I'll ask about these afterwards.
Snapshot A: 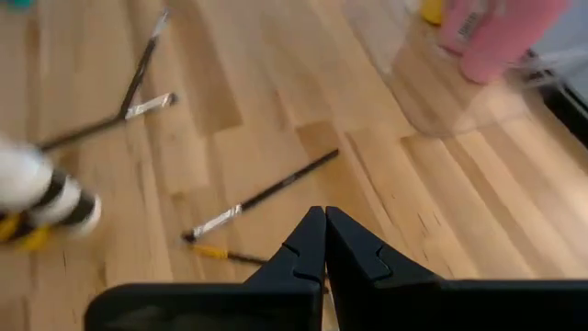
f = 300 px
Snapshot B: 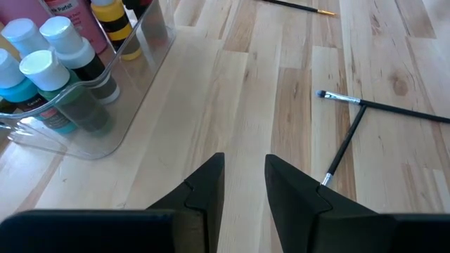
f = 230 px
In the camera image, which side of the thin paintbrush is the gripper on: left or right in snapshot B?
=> left
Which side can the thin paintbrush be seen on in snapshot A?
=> left
